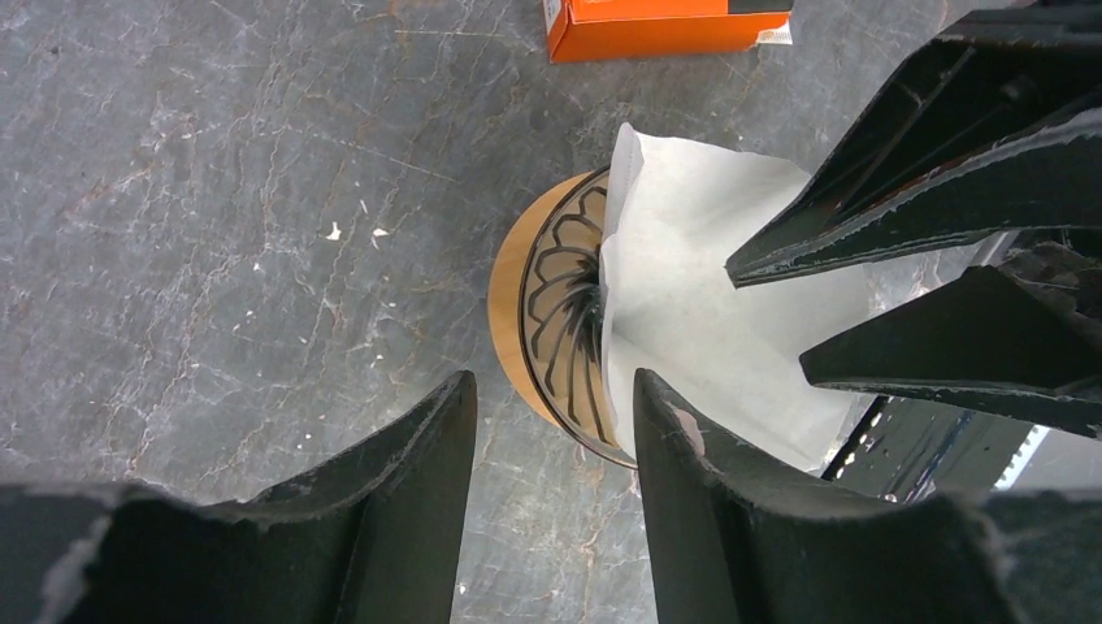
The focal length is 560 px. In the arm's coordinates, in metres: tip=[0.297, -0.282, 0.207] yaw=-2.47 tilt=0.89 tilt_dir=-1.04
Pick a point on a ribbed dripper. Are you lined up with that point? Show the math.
Ribbed dripper: pixel (567, 312)
Going straight down, the gripper lands at: (535, 370)
Offset right in the image ≈ 0.010 m
Offset up in the image ≈ 0.019 m
Image right, in the arm's axes = (cos(yaw), sin(yaw)) = (cos(-2.47), sin(-2.47)) = (-0.783, -0.622)
Image up, in the arm's axes = (-sin(yaw), cos(yaw)) = (0.622, -0.783)
Move = offset right × image right + offset up × image up = 0.010 × (-0.783, -0.622) + 0.019 × (0.622, -0.783) = (0.004, -0.021) m
Target = tip + move = (0.297, -0.282) + (0.004, -0.021) = (0.301, -0.303) m
Distance to move = √(0.004² + (-0.021)²) = 0.021 m
Lined up (within 0.02 m)? 0.021 ≥ 0.02, so no
